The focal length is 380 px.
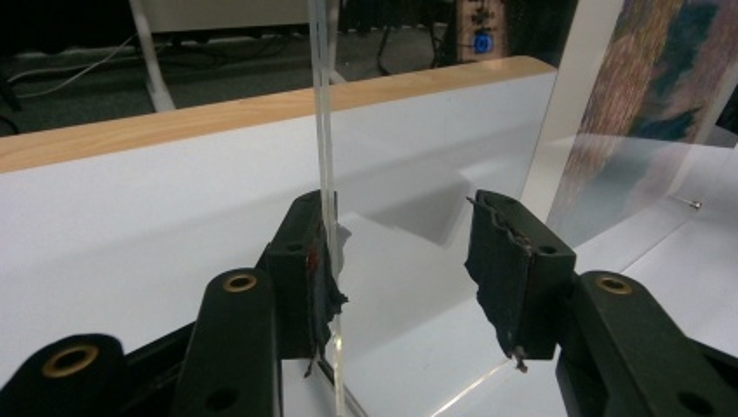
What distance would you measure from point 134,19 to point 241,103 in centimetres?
131.6

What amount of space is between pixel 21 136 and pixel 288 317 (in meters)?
0.356

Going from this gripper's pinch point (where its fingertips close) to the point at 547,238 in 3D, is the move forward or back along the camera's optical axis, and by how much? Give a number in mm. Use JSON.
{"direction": "back", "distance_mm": 33}

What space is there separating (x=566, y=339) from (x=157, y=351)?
0.244ft

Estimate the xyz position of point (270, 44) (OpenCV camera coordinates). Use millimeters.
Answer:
(-557, -933, 2130)

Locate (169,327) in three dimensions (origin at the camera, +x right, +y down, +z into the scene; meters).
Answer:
(-0.099, 0.059, 0.186)

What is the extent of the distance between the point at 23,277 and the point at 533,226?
24.6 cm

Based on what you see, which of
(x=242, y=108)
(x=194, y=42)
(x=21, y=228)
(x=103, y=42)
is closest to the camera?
(x=21, y=228)

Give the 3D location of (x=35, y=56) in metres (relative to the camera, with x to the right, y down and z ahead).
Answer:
(-1.449, -0.664, 1.632)

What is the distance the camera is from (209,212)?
24.6 cm

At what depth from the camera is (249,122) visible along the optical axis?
36.7 centimetres

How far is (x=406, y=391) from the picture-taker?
17.8cm

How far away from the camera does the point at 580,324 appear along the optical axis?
67 millimetres

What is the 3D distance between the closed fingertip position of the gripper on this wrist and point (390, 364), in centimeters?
10.2

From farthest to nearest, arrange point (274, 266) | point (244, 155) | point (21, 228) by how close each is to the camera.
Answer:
point (244, 155) > point (21, 228) > point (274, 266)

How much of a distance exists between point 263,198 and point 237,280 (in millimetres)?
199

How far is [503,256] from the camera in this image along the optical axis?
8.4 centimetres

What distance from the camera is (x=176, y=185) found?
10.29 inches

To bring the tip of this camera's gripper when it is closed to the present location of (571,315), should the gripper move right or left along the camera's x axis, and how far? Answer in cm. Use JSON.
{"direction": "right", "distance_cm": 2.9}

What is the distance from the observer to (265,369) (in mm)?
52

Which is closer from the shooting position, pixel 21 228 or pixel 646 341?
pixel 646 341

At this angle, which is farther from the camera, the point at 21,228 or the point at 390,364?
the point at 21,228

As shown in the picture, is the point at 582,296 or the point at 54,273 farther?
the point at 54,273

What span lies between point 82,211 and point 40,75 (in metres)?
1.855

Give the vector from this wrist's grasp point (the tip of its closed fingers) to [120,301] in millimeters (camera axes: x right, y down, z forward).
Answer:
(-137, 46, 81)

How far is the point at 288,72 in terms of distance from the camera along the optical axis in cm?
189.3

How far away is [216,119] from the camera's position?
36.4 centimetres
